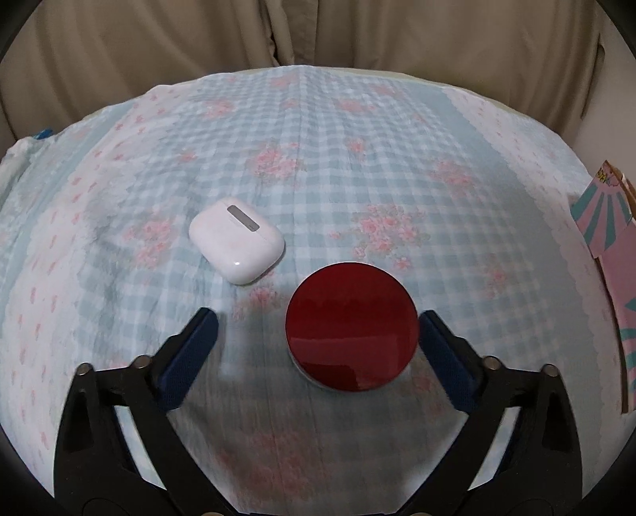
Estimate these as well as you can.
### depth check: the point at (418, 153) vs the point at (359, 257), which is farther
The point at (418, 153).

### Find a white earbud case and give the pixel. If something is missing from the image, reply "NOT_FOUND".
(237, 246)

### How far does the point at (401, 43) sit from the red lid at (352, 327)? If something is missing from the image, reply "NOT_FOUND".
23.1 inches.

